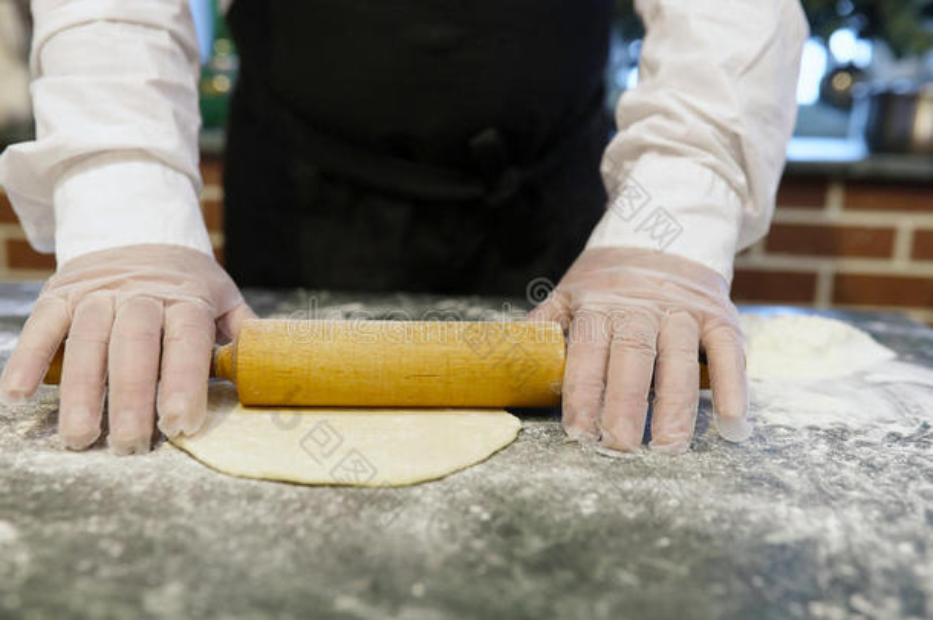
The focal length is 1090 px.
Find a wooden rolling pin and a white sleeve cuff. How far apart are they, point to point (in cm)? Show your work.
Wooden rolling pin: pixel (395, 365), depth: about 58.0 cm
White sleeve cuff: pixel (126, 207), depth: about 62.4 cm
Offset in the image plane: about 18.0 cm
Depth offset = 62.4 - 58.0 = 4.4 cm
Straight-line distance = sqrt(offset in the image plane^2 + depth offset^2) = sqrt(18.0^2 + 4.4^2) = 18.5 cm
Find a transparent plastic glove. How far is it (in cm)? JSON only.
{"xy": [646, 346], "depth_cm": 58.2}
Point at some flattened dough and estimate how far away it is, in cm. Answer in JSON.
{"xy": [344, 443], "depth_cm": 55.5}
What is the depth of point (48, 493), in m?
0.50
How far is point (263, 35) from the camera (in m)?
0.78
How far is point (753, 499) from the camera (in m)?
0.52
